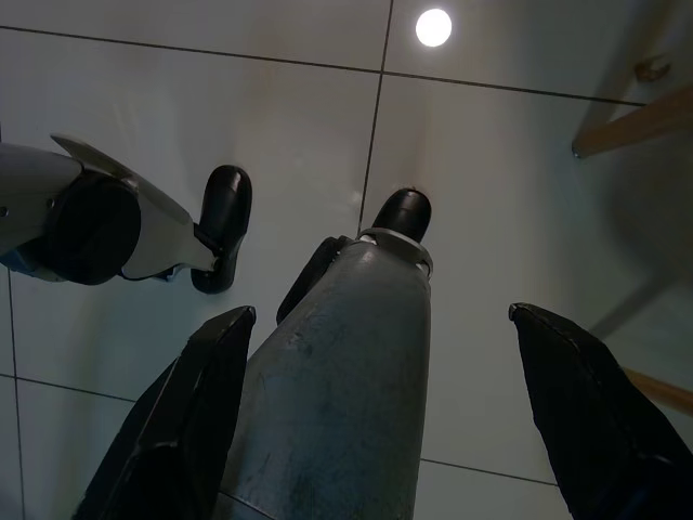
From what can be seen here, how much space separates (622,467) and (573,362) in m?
0.02

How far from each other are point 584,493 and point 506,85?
22.28 inches

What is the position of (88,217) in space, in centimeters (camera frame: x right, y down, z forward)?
(-17.1, -2.5, 29.2)

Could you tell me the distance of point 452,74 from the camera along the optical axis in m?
0.56

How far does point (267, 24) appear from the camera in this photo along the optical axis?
566 mm

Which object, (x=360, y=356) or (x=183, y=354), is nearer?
(x=183, y=354)

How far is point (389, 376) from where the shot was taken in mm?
142

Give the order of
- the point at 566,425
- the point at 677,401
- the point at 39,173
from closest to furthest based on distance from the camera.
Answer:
1. the point at 566,425
2. the point at 39,173
3. the point at 677,401

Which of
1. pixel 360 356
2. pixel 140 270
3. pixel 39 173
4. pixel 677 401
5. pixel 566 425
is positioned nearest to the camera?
pixel 566 425

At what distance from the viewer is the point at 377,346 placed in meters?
0.15

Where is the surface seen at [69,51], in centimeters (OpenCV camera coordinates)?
(-38.0, -28.0, 60.6)

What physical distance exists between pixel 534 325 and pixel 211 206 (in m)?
0.53

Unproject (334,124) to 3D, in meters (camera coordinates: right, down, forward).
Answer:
(-0.015, -0.174, 0.585)

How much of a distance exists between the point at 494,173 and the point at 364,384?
0.51 meters

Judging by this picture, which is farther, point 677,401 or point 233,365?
point 677,401

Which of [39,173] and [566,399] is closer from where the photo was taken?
[566,399]

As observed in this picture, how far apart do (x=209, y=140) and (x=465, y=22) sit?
36.8 centimetres

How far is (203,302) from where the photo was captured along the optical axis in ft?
2.22

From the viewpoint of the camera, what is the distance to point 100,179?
30.0 cm

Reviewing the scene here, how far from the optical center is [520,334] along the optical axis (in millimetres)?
110

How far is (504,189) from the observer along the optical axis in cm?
57.9

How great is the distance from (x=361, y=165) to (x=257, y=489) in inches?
20.72

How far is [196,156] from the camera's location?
2.025ft
